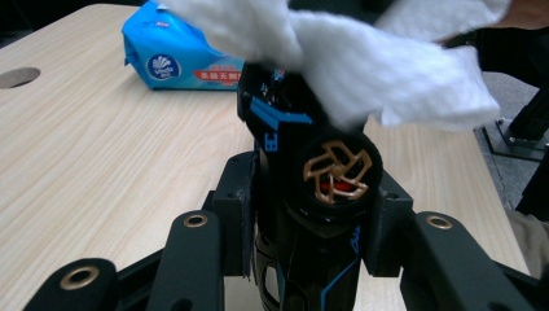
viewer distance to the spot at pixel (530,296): 0.060 m.
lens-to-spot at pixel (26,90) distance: 0.320 m.
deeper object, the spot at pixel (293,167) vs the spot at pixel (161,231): The spot at pixel (161,231).
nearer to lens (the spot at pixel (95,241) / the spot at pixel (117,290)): The spot at pixel (117,290).
